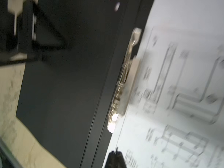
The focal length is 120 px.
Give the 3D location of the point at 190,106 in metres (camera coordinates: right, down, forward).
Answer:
(0.088, 0.024, 0.135)

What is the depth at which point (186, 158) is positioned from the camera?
133 millimetres

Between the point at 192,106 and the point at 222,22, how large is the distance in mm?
86

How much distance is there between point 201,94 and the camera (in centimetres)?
13.1

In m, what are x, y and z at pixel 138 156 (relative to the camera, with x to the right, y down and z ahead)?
(0.036, 0.091, 0.159)

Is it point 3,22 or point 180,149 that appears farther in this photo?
point 3,22

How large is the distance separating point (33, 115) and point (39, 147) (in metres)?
0.068

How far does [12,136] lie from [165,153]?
38.0 cm

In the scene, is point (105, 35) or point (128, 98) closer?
point (128, 98)

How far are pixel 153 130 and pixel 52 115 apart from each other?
19.8 centimetres

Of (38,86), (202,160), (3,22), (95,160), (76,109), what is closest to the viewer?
(202,160)

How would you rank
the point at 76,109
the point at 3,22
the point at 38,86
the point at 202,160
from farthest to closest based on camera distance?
the point at 38,86
the point at 76,109
the point at 3,22
the point at 202,160

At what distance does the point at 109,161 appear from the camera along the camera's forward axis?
79 mm

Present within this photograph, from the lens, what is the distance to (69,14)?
239mm

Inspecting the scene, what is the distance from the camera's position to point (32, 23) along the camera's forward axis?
0.169 metres

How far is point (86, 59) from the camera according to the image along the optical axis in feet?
0.692

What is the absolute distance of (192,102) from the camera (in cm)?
13.4

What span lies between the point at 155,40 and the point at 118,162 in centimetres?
13.7

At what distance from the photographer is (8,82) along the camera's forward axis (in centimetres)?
35.1

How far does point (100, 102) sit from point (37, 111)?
0.560 feet

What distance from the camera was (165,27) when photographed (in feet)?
0.501

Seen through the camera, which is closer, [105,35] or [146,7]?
[146,7]

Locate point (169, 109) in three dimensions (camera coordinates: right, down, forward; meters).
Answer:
(0.069, 0.028, 0.145)
